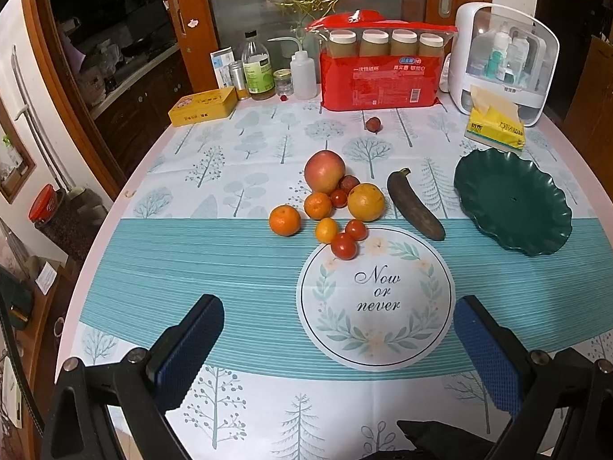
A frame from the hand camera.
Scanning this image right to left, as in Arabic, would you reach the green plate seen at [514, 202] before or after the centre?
Before.
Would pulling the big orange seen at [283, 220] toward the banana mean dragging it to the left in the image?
No.
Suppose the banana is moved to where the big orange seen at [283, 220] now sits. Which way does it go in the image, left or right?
Left.
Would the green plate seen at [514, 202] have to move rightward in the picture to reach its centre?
No.
